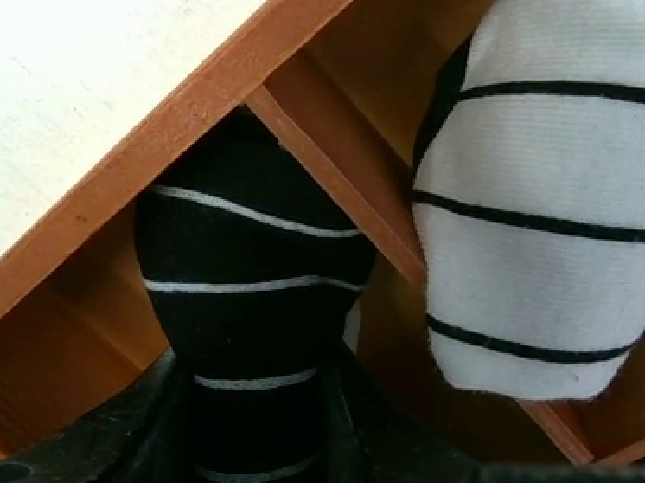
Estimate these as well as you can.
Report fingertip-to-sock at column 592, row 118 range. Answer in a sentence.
That's about 87 millimeters.
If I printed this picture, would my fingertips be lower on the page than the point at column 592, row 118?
Yes.
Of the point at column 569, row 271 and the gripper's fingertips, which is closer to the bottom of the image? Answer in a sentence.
The gripper's fingertips are nearer the bottom of the image than the point at column 569, row 271.
